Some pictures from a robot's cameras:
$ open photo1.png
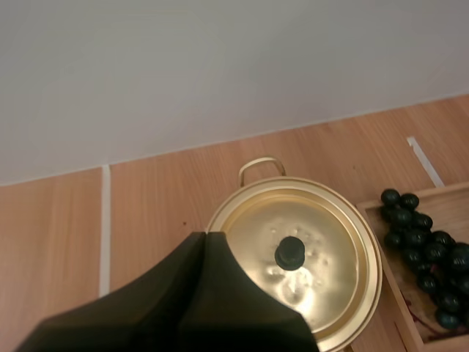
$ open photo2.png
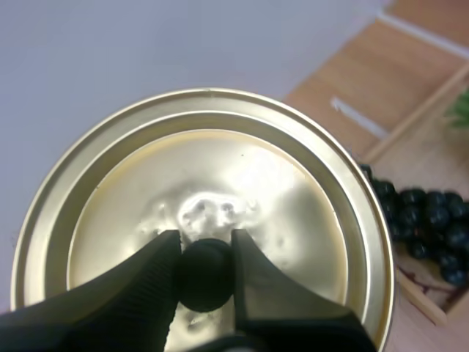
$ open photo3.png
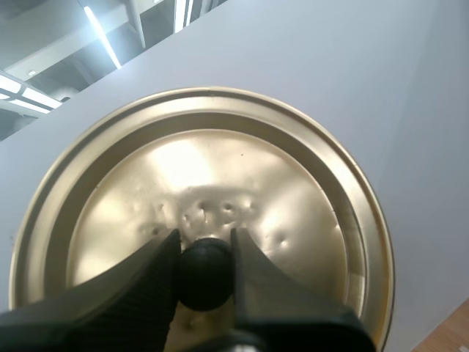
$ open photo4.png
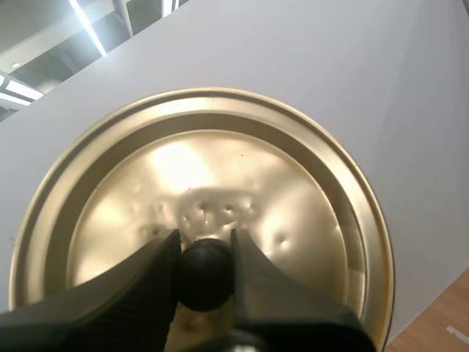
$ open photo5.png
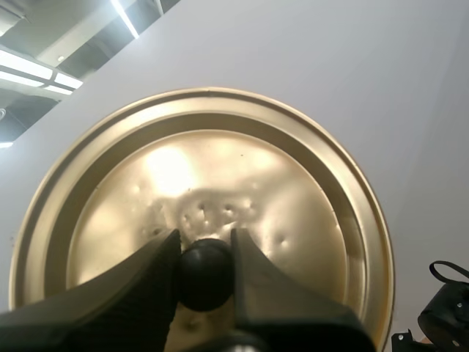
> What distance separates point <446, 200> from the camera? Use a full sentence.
The image puts point <446, 200> at a depth of 21.3 inches.
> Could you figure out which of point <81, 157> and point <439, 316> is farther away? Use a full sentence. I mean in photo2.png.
As for point <81, 157> and point <439, 316>, the farther away is point <439, 316>.
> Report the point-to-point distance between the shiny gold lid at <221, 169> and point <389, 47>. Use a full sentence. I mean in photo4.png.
The shiny gold lid at <221, 169> and point <389, 47> sit about 21.1 inches from each other.
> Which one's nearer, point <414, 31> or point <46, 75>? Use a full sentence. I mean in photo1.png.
In the depth comparison of point <414, 31> and point <46, 75>, the closer one is point <46, 75>.
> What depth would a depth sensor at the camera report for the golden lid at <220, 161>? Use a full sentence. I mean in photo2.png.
The camera's distance to the golden lid at <220, 161> comes out to 6.0 inches.
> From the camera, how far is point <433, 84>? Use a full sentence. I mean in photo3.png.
The distance from the camera to point <433, 84> is 22.0 inches.
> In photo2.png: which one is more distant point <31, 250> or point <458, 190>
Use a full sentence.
Of point <31, 250> and point <458, 190>, the more remote from the camera is point <458, 190>.
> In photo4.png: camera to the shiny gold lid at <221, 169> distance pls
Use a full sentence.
The scene depth at the shiny gold lid at <221, 169> is 5.9 inches.
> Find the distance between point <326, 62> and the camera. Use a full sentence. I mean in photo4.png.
The camera sees point <326, 62> at a depth of 19.5 inches.
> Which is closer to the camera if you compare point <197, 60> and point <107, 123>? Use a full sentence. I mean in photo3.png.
Looking at point <197, 60> and point <107, 123>, what sits nearer the lens is point <107, 123>.
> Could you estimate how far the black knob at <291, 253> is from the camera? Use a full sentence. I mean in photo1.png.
The camera is separated from the black knob at <291, 253> by 9.8 inches.
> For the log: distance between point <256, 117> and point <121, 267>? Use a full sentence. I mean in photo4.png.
Measured in 3D, the distance from point <256, 117> to point <121, 267> is 3.7 inches.
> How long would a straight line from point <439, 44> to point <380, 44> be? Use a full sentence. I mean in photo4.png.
A straight line from point <439, 44> to point <380, 44> would be 5.8 inches long.
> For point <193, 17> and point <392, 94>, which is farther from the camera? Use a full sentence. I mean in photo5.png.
As for point <193, 17> and point <392, 94>, the farther away is point <392, 94>.
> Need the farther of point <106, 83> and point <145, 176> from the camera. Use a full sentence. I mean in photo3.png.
Of the pair point <106, 83> and point <145, 176>, the one farther out is point <106, 83>.
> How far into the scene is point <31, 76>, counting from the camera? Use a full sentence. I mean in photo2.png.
The distance from the camera to point <31, 76> is 7.5 inches.
